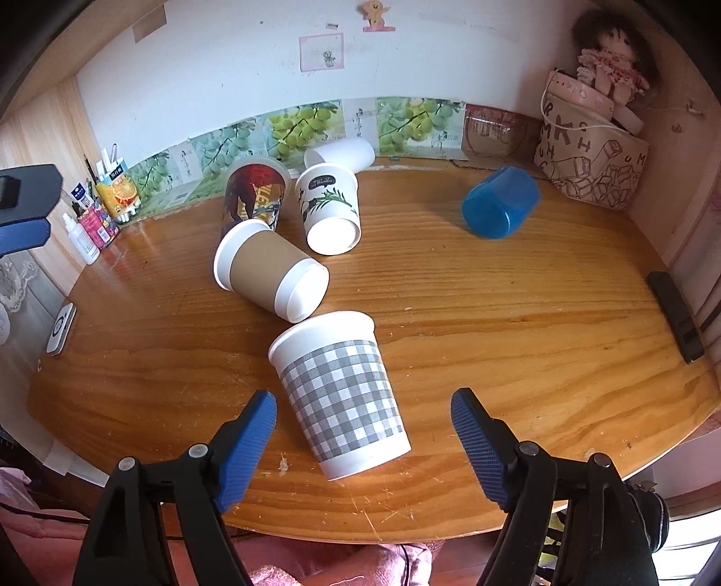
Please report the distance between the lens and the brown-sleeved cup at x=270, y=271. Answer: 0.199 m or so.
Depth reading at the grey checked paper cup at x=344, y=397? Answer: The depth is 0.142 m.
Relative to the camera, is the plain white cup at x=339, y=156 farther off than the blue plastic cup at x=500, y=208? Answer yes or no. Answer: Yes
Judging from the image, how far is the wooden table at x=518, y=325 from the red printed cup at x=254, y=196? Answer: ~0.286 m
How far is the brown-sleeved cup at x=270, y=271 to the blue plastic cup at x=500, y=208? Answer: It's about 0.225 m.
